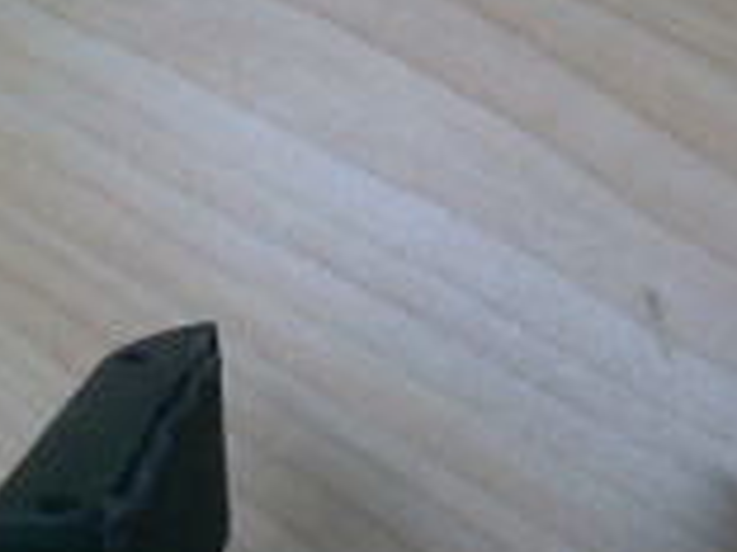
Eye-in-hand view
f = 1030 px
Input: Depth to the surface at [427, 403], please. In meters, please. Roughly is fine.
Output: 0.12 meters.
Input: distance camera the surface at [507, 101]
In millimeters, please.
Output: 141 millimeters.
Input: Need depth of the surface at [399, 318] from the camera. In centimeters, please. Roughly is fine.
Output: 12 centimeters.
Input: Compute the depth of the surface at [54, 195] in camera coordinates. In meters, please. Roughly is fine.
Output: 0.14 meters.
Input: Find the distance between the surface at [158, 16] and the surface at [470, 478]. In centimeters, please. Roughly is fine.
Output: 8 centimeters.
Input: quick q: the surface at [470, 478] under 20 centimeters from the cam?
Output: Yes.
